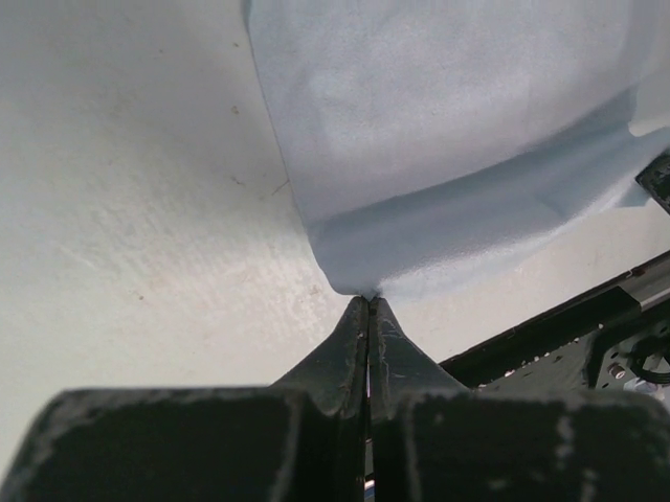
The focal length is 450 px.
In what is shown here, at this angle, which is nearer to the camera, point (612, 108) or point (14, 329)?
point (14, 329)

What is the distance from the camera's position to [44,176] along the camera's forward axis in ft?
0.400

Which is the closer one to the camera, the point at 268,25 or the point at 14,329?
the point at 268,25

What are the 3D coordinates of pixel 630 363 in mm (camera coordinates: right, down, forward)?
(207, 79, 296)

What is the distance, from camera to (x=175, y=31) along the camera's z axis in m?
0.111

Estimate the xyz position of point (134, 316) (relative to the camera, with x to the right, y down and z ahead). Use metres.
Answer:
(-0.067, 0.022, 0.157)

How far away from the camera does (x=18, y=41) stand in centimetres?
10.4

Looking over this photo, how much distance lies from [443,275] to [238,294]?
74 millimetres

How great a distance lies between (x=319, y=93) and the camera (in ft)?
0.427

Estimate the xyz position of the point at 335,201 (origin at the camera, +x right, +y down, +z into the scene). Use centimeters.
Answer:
(0.0, -1.7, 15.4)

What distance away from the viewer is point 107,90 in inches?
4.49

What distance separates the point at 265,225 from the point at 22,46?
2.95 inches

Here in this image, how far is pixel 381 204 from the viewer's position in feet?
0.524

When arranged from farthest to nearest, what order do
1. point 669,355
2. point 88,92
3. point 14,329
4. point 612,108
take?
1. point 669,355
2. point 612,108
3. point 14,329
4. point 88,92

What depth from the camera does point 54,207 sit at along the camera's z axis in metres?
0.127

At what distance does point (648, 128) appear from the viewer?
0.180 meters

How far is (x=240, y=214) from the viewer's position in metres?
0.146

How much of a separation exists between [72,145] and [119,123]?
0.042 ft

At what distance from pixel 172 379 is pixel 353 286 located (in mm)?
84

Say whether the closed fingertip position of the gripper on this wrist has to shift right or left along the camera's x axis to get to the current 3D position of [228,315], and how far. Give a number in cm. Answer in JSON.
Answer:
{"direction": "left", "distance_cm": 5.0}

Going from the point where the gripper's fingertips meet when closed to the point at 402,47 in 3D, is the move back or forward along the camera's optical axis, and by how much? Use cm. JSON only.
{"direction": "back", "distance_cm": 2.0}

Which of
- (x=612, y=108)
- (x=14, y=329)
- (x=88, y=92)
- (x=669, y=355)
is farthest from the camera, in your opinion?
(x=669, y=355)

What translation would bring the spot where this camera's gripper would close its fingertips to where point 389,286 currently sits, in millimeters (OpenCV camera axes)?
(7, -6, 5)

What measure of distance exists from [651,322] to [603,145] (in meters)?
0.174

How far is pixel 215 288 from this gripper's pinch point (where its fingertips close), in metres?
0.054

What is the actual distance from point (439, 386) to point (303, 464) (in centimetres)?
4.9
